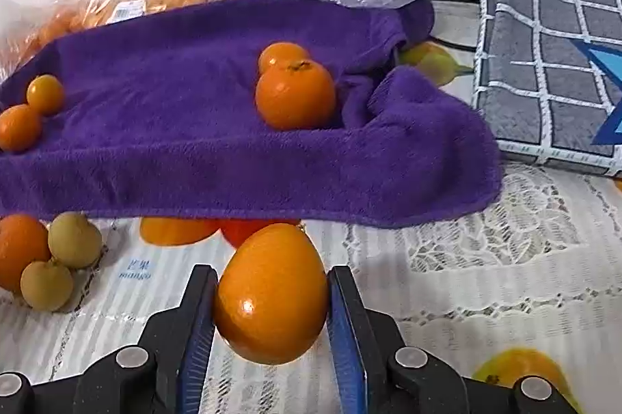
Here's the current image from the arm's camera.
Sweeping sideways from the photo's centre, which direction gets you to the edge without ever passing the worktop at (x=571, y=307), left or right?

left

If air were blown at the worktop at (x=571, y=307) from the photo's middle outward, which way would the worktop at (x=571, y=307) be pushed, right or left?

right

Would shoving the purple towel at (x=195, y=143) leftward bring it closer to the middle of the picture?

no

